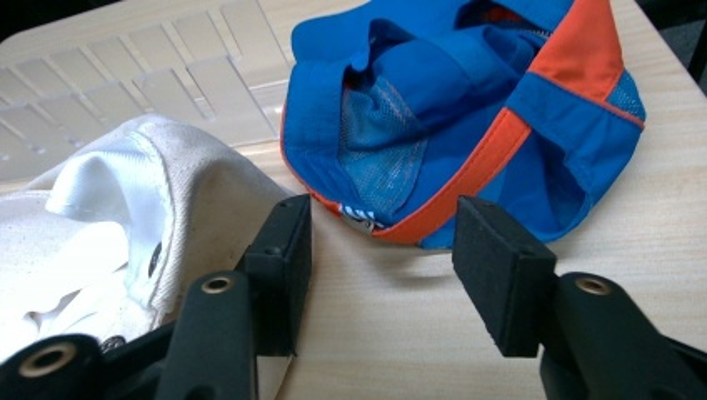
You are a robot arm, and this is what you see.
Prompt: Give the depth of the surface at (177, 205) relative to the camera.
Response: about 8.9 cm

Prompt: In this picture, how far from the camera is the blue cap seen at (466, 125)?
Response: about 19.5 cm

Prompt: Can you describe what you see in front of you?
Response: I see my two black gripper fingers open above a pale wood-grain surface. Ahead of them is a crumpled blue and orange fabric item that looks like a cap, and a white fabric item that also looks like a cap is on the left. Behind the white one is a clear plastic piece with rows of slots.

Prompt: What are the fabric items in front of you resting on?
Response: They are resting on a light wood-grain tabletop.

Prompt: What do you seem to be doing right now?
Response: I seem to be reaching with an open gripper toward the fabric items, perhaps to pick one up.

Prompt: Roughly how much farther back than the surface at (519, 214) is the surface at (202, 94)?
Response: about 6.1 cm

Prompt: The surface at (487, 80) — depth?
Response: about 17.7 cm

